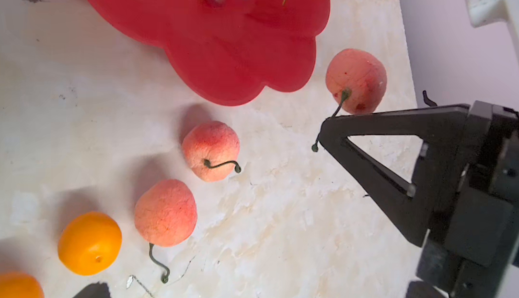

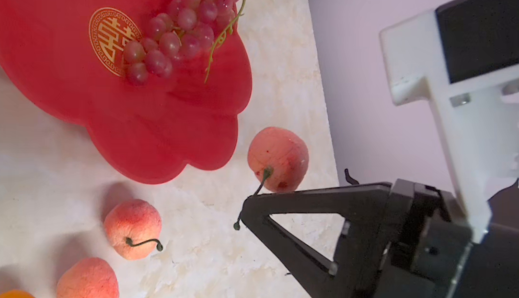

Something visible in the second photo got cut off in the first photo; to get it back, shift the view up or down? up
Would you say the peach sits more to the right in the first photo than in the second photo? yes
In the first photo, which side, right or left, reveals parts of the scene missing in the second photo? left
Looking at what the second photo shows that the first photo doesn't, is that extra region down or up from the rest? up
